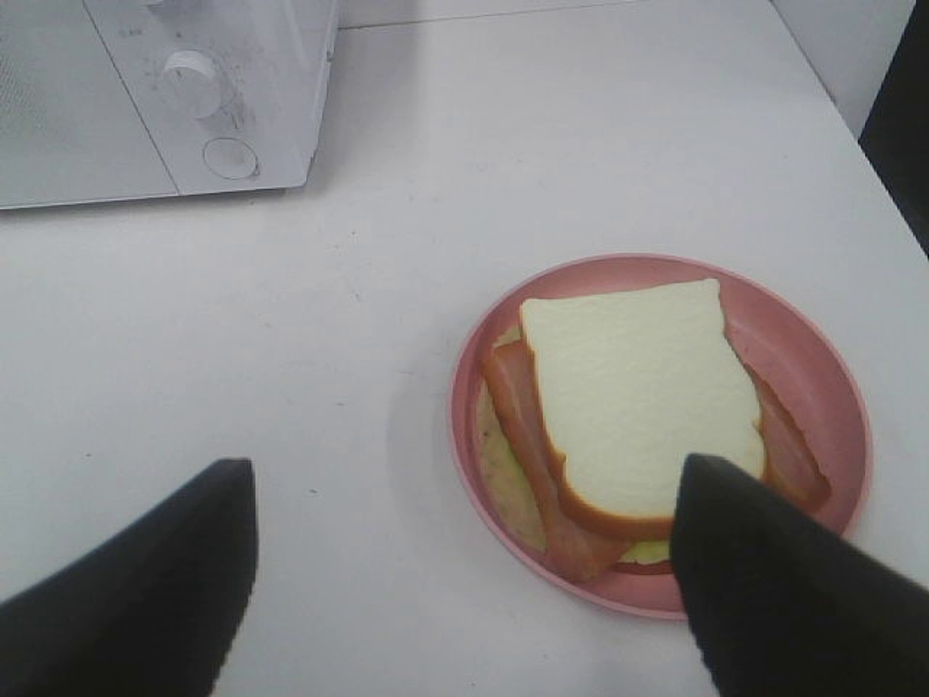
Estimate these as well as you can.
**The round pink plate @ [813, 363] is to the right of the end effector, true?
(A) No
(B) Yes**
B

**how much to nudge the hand left or right for the sandwich @ [632, 385]
(A) 88 millimetres right
(B) 88 millimetres left**
A

**100 millimetres forward along the gripper axis — would that still leave it short of the round pink plate @ [813, 363]?
(A) Yes
(B) No**
A

**What's the z-distance of the sandwich @ [632, 385] from the camera?
(A) 359 millimetres
(B) 103 millimetres
(C) 192 millimetres**
A

